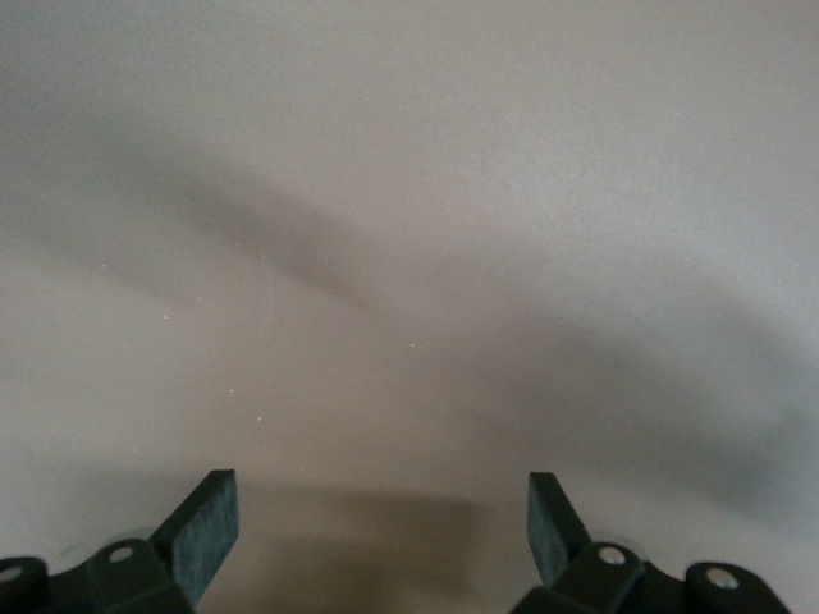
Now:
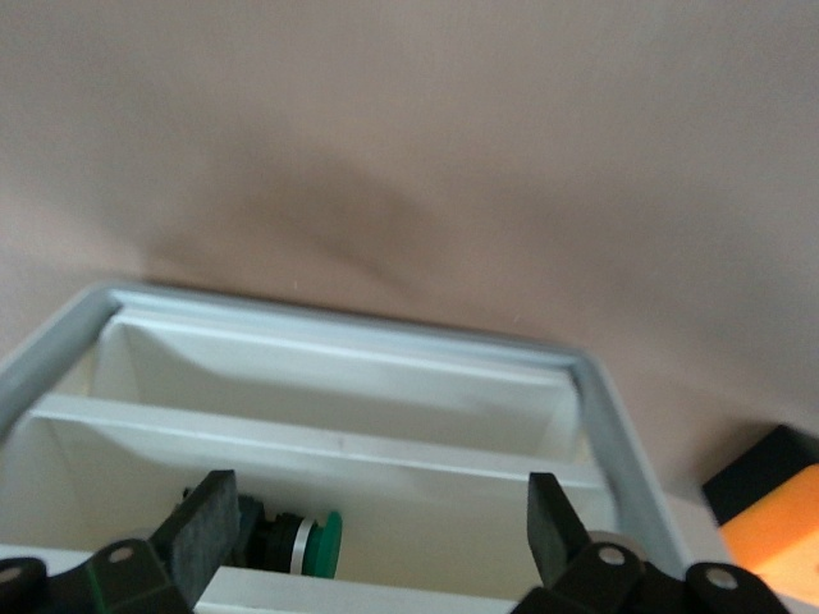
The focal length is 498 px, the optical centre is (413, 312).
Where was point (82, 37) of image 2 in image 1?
hidden
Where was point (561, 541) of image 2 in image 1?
on the gripper
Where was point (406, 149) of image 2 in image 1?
[373, 558]
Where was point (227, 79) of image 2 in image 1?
[261, 535]
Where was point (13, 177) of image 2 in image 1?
hidden
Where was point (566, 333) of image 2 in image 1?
out of view
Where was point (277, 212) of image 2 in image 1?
[288, 595]
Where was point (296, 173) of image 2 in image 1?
[302, 574]
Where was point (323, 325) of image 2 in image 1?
out of view
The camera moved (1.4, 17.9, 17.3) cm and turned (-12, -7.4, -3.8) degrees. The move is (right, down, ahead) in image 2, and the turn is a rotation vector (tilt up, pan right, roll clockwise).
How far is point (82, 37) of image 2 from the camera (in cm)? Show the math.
Same point in image 1: hidden, so can't triangulate
Estimated depth ≈ 21.2 cm
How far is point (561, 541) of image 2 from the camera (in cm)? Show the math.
Same point in image 1: it moves with the camera, so can't triangulate
Estimated depth ≈ 11.7 cm
